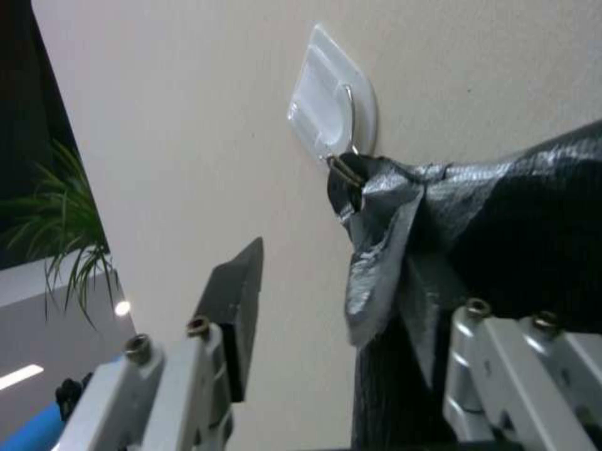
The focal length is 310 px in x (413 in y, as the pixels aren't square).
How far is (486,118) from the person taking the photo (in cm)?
10.1

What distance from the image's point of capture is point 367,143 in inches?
5.49

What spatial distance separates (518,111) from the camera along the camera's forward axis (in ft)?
0.312

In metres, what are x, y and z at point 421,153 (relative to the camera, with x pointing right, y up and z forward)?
(0.047, 0.022, 0.120)

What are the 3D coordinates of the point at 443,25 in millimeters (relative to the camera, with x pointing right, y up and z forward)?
(48, 52, 104)

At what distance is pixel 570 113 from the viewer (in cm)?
8.7

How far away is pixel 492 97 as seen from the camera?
99mm

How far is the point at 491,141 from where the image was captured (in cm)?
10.2

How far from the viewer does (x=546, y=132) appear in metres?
0.092

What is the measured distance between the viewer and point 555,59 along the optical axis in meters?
0.086

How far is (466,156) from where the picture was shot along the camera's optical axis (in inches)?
4.24

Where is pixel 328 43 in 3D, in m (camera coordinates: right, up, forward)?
(0.012, 0.064, 0.141)
